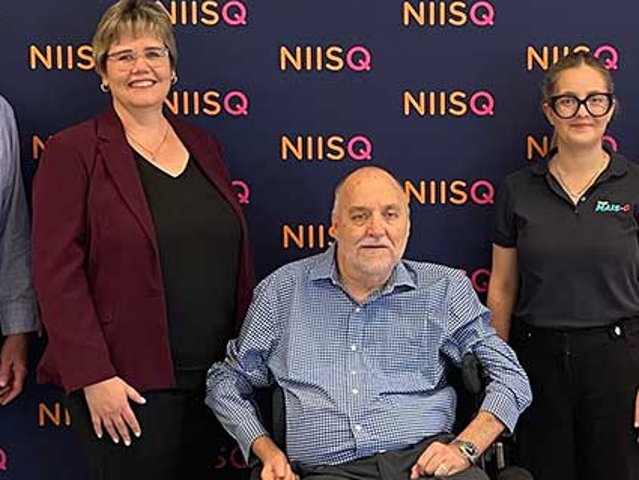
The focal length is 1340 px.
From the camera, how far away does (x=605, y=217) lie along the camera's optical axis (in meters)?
3.24

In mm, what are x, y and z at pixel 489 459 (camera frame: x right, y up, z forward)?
(393, -509, 3074)

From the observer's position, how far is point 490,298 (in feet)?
11.2

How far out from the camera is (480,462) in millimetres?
2956

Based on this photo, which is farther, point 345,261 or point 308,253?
point 308,253

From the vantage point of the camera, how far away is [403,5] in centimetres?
365

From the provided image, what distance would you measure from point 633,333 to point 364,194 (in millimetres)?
795

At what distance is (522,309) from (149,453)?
3.22 feet

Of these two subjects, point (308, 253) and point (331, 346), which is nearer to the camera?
point (331, 346)

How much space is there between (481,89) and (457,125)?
0.12 m

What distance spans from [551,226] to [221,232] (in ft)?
2.63

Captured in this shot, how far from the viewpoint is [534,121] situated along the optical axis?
143 inches

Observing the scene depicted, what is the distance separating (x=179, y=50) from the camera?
3.70 m

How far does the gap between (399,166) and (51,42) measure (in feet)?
3.24

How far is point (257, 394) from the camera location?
3768 millimetres

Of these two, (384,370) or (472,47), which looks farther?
(472,47)

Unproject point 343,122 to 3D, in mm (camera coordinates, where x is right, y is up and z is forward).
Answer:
(67, 316, 3669)

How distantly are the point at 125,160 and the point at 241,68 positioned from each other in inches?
22.7

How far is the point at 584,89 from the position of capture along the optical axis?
3210mm

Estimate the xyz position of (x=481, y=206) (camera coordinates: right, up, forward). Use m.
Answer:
(0.44, 0.09, 3.65)

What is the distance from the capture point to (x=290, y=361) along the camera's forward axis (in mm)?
3063
